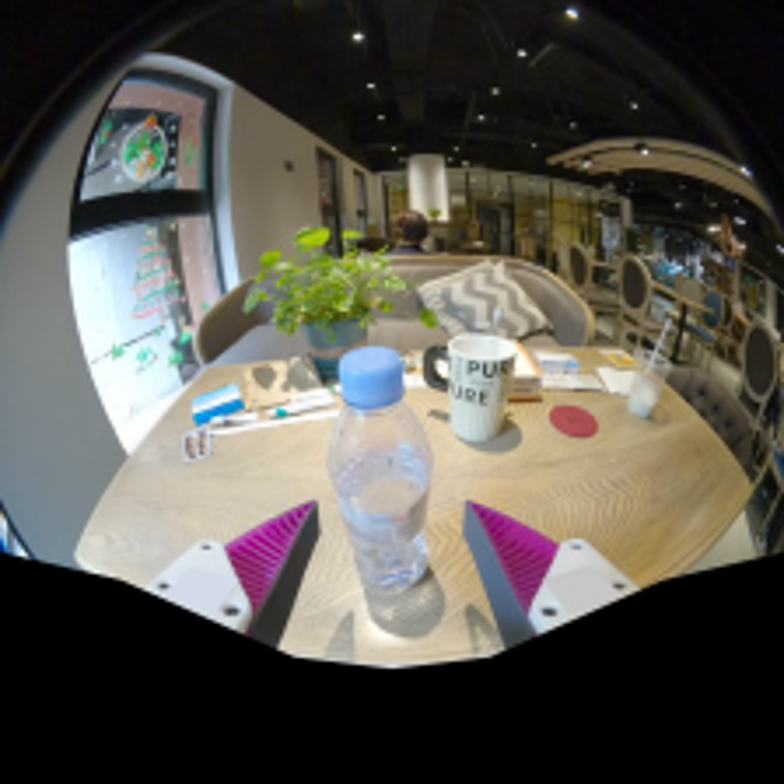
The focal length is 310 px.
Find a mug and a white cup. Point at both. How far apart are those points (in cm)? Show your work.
Mug: pixel (477, 386), depth ≈ 36.9 cm
White cup: pixel (649, 379), depth ≈ 39.0 cm
Difference across the image ≈ 34.3 cm
Depth difference = 39.0 − 36.9 = 2.1 cm
Straight-line distance = √(difference across the image² + depth difference²) = √(34.3² + 2.1²) = 34.4 cm
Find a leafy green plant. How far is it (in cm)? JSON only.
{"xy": [320, 288], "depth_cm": 51.6}
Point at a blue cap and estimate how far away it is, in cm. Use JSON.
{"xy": [372, 376], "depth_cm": 13.7}
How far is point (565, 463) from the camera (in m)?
0.359
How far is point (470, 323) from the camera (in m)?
1.287
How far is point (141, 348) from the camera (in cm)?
98.5
